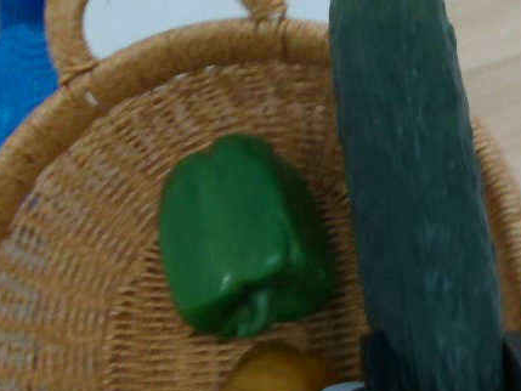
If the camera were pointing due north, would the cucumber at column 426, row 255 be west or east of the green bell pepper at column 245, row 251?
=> East
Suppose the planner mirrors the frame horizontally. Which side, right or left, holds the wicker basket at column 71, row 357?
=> Right
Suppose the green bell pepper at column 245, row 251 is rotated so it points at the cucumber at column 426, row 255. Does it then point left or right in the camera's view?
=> Right
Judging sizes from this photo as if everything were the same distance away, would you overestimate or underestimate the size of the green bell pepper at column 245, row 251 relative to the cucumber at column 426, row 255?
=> Underestimate
